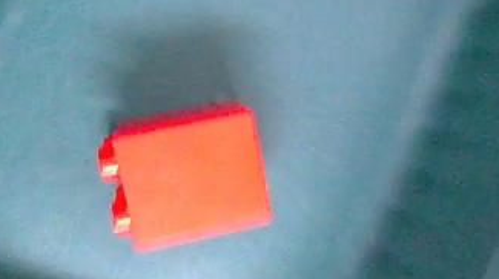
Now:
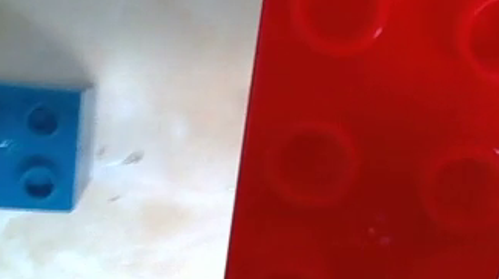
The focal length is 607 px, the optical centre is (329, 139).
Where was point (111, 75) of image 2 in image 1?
out of view
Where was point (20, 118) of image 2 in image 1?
out of view
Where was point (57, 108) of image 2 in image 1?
out of view
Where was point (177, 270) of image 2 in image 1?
out of view
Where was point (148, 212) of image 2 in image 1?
out of view
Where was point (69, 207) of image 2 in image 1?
out of view
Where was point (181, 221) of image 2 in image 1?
out of view
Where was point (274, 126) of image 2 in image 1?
moved
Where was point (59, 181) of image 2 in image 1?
out of view
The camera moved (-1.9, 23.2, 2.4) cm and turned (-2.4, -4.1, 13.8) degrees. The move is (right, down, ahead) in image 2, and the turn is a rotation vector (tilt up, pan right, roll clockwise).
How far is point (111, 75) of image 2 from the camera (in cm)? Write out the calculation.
Same point in image 1: out of view, so can't triangulate
Depth by eye ≈ 19.0 cm
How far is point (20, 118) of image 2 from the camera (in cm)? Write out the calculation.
Same point in image 1: out of view, so can't triangulate
Depth by eye ≈ 14.9 cm
